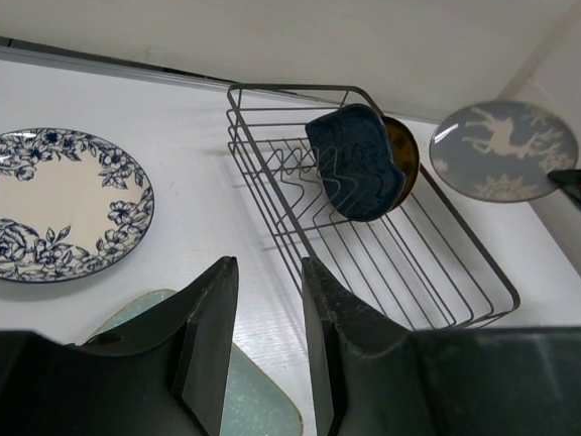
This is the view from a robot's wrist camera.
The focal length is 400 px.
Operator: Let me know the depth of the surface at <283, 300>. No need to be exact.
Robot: It's roughly 496 mm from the lens.
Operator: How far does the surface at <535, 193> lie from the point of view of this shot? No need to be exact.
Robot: It's about 588 mm away.
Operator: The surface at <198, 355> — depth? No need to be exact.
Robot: The surface at <198, 355> sits about 86 mm away.
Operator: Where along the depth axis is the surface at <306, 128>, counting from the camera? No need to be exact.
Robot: I'd estimate 646 mm.
